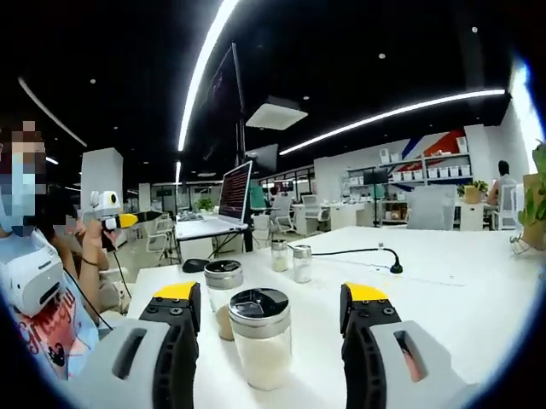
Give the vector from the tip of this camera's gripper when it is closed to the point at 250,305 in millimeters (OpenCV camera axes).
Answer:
(-29, 29, 5)

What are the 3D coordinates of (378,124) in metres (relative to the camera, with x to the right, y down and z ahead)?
(2.787, -2.074, 3.768)

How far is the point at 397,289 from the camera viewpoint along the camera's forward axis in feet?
0.93

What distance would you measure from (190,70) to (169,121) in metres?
1.54

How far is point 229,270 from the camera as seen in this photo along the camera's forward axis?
0.22 meters

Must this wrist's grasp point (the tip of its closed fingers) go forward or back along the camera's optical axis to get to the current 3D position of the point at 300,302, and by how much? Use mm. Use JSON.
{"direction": "forward", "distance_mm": 196}

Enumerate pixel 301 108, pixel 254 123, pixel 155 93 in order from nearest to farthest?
pixel 155 93 → pixel 301 108 → pixel 254 123

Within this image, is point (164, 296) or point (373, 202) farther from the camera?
point (373, 202)

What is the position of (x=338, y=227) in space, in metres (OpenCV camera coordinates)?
(1.334, 0.478, 3.412)

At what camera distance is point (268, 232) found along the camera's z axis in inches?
92.36

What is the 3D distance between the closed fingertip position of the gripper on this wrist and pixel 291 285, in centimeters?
31.2

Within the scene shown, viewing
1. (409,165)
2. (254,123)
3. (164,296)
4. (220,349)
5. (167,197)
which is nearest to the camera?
(164,296)

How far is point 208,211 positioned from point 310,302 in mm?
2945

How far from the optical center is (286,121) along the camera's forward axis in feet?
10.79

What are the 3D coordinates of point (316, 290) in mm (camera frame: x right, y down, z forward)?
(100, 195, 362)

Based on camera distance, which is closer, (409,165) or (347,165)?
(409,165)

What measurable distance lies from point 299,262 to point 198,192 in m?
5.03

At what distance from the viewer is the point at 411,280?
29.5cm

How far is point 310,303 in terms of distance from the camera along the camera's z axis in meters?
0.31

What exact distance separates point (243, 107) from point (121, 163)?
4.98 meters

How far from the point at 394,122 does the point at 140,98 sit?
5477 mm

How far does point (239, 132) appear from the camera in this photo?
0.83 m

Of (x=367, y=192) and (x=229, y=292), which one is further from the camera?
(x=367, y=192)

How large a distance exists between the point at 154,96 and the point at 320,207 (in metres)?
3.83

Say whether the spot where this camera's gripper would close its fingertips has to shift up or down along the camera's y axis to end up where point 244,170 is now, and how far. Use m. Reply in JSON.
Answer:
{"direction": "up", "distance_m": 0.189}

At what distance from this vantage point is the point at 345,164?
503.6 cm

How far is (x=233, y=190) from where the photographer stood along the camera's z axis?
2.555ft
